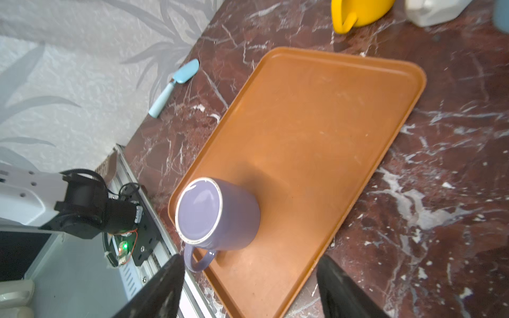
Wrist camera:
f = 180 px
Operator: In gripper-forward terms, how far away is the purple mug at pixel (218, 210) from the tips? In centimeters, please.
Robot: About 9.4 cm along the axis.
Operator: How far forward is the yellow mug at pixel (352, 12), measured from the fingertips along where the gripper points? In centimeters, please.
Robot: 27.7 cm forward.
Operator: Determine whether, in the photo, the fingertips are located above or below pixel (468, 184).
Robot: The fingertips appear below pixel (468, 184) in the photo.
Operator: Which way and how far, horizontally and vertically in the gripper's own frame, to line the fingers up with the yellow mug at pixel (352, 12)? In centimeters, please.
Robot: Go 16.5 cm right and 15.4 cm up.
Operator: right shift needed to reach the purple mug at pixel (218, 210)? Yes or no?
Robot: no
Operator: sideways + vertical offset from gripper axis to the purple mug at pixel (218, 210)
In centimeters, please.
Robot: You'd move 3.1 cm left and 4.9 cm down.
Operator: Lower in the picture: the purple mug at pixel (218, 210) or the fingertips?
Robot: The fingertips are lower in the picture.
